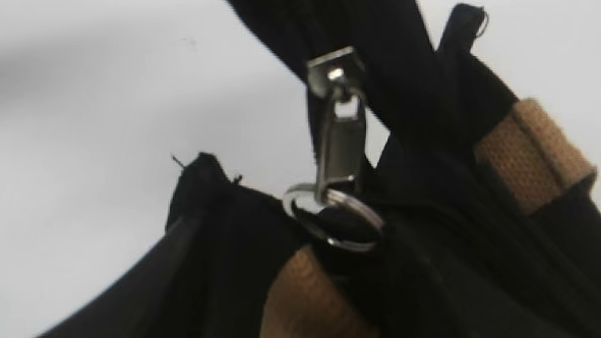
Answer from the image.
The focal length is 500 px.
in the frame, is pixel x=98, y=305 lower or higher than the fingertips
lower
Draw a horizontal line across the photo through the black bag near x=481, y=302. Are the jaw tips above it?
yes
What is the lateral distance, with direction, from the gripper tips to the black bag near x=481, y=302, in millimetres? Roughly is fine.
right 29 millimetres
